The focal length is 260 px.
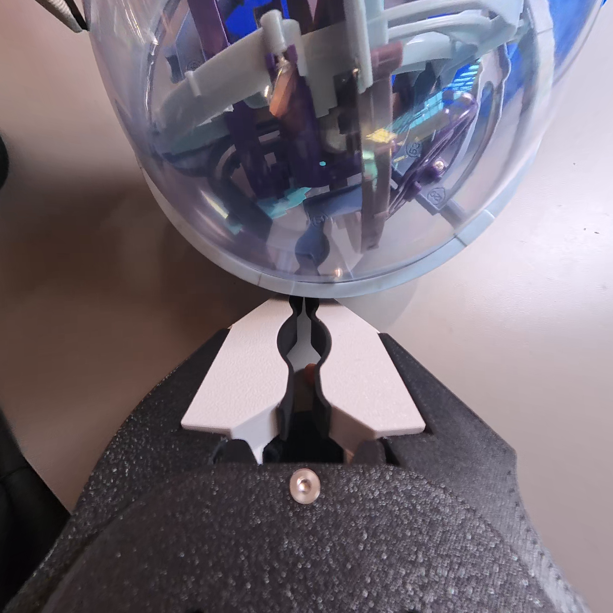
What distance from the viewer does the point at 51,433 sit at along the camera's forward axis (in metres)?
0.159

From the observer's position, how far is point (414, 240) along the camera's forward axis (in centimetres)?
9.4

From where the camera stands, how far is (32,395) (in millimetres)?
167

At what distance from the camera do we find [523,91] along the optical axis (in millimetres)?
77

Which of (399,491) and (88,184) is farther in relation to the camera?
(88,184)

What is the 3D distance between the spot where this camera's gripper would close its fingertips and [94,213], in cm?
18.3

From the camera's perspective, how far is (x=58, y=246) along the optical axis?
196 millimetres

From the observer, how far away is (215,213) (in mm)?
98

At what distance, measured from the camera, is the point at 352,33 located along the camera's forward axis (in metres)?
0.057

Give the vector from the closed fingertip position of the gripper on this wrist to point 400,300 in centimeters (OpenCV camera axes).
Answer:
(5.9, 1.1, 0.9)

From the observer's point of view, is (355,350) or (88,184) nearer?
(355,350)

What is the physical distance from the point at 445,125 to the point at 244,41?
63 mm

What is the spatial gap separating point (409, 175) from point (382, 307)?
0.087 metres

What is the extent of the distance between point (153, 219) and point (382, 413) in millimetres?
209

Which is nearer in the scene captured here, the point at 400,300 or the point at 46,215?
the point at 400,300

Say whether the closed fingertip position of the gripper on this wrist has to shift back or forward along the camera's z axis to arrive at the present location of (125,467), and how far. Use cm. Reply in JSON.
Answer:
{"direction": "back", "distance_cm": 9.7}

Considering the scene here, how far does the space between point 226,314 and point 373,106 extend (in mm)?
137

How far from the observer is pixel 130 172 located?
209 mm

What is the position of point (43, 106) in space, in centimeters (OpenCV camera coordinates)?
(-24.4, -18.6, 23.9)

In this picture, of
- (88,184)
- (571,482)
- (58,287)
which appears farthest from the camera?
(88,184)

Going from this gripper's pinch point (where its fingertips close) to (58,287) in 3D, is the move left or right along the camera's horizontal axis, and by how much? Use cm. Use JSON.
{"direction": "left", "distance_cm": 18.0}

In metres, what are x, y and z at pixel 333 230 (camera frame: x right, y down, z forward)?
(0.010, -0.028, 0.095)

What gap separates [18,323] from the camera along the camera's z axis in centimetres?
18.1

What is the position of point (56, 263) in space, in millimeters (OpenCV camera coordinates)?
(-187, -32, 192)

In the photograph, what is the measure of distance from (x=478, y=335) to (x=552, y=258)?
70 mm

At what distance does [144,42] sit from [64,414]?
199 millimetres

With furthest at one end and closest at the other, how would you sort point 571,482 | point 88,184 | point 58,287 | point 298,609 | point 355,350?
point 88,184, point 58,287, point 571,482, point 355,350, point 298,609
